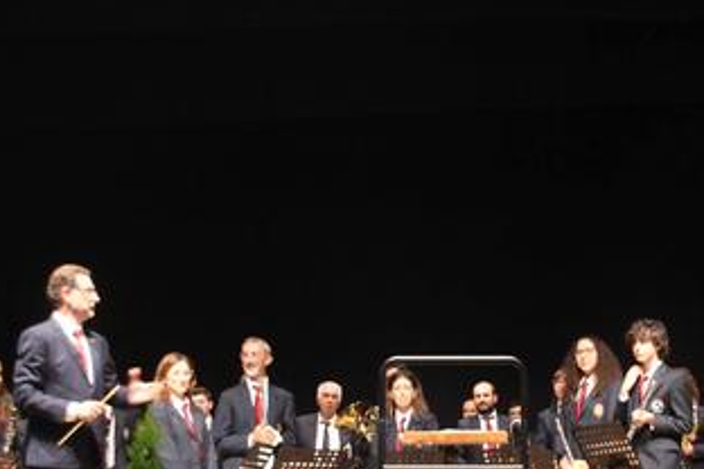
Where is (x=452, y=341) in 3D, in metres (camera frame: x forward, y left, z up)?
(15.58, -1.03, -1.10)

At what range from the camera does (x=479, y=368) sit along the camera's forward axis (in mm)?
15780

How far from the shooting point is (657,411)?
26.5 feet

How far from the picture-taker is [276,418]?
9.96m

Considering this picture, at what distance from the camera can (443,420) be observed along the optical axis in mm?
15192

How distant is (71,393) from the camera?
6.86 metres

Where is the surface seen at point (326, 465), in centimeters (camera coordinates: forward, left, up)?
(858, 15, -131)

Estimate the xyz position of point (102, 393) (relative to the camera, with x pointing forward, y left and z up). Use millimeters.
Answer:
(7050, 1144, -734)

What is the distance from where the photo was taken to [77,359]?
22.7ft

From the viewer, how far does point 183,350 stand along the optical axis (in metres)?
15.5

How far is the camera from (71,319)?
701 cm

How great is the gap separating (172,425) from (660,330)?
2878mm

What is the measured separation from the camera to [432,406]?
15.3m
